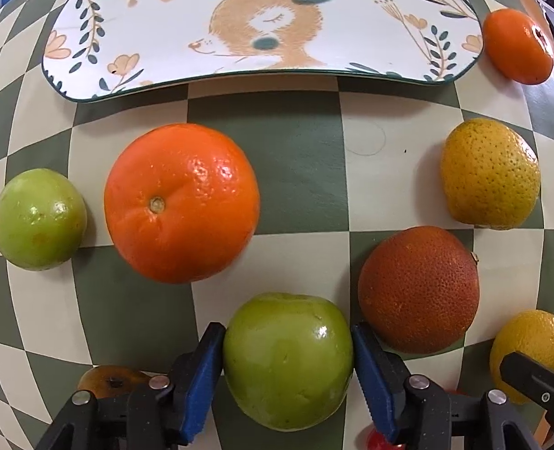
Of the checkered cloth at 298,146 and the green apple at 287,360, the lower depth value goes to the green apple.
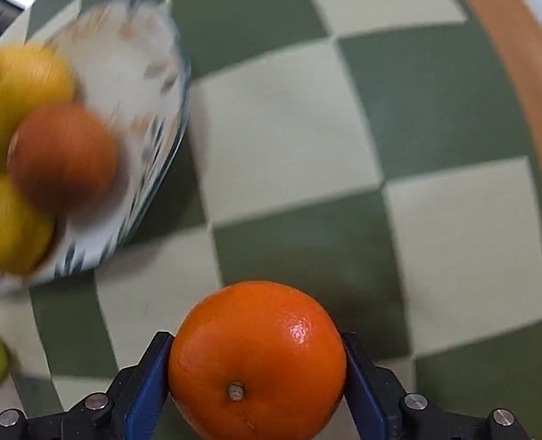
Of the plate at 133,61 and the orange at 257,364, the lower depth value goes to the orange.
